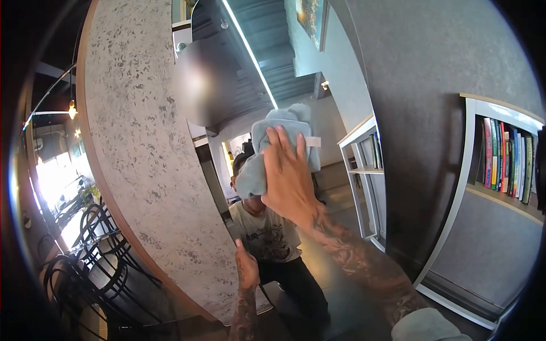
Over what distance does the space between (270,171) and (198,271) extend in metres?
0.53

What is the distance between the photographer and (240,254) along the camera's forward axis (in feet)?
1.21

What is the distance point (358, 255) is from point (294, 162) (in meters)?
0.20

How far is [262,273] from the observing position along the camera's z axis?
0.94 meters

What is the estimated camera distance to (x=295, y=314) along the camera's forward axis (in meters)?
0.73

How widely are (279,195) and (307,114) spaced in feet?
0.57

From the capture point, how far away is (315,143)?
33.3 cm

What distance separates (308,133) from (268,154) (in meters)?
0.09

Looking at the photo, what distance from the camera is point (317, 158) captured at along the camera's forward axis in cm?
35.3

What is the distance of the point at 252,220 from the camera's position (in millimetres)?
783

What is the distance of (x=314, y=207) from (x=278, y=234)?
572 mm

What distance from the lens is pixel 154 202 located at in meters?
0.40

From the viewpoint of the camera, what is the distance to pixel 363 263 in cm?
24.6

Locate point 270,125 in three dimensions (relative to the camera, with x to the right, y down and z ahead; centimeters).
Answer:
(-2.6, -9.1, 34.6)

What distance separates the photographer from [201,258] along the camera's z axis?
0.51 meters

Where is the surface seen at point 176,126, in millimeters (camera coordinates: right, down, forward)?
(-286, -117, 393)

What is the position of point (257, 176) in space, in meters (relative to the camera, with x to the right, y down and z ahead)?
(-0.043, 0.010, 0.288)
